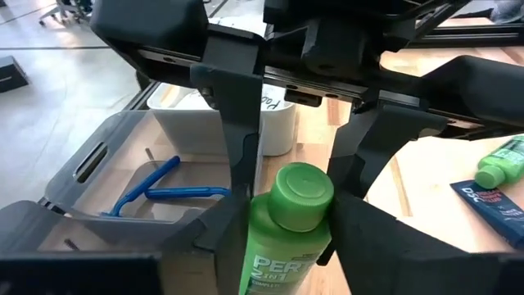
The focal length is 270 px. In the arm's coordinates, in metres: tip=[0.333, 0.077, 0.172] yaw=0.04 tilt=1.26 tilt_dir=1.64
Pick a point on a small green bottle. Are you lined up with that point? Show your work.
Small green bottle: pixel (288, 238)
Where the gripper would land if it went straight down: (288, 196)
Offset right in the picture ≈ -0.002 m
Offset up in the picture ≈ -0.016 m
Picture right, in the arm's axes = (cos(yaw), sin(yaw)) = (cos(0.04), sin(0.04)) = (0.999, 0.040)
Picture up, in the arm's axes = (-sin(yaw), cos(yaw)) = (-0.040, 0.999)
Move = offset right × picture right + offset up × picture up = -0.002 × (0.999, 0.040) + (-0.016) × (-0.040, 0.999) = (-0.001, -0.016) m
Target = tip + move = (0.333, 0.077) + (-0.001, -0.016) = (0.332, 0.061) m
Distance to move = √((-0.001)² + (-0.016)²) = 0.016 m
Lined up (within 0.02 m)? 0.016 < 0.02, so yes
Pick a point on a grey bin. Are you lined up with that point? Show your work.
Grey bin: pixel (83, 176)
Where the gripper would land if it went straight down: (288, 196)
Offset right in the picture ≈ -0.217 m
Offset up in the picture ≈ 0.134 m
Picture right, in the arm's axes = (cos(yaw), sin(yaw)) = (cos(0.04), sin(0.04)) = (0.999, 0.040)
Picture up, in the arm's axes = (-sin(yaw), cos(yaw)) = (-0.040, 0.999)
Move = offset right × picture right + offset up × picture up = -0.217 × (0.999, 0.040) + 0.134 × (-0.040, 0.999) = (-0.222, 0.125) m
Target = tip + move = (0.333, 0.077) + (-0.222, 0.125) = (0.111, 0.202) m
Distance to move = √((-0.222)² + 0.125²) = 0.255 m
Lined up (within 0.02 m)? 0.255 ≥ 0.02, so no
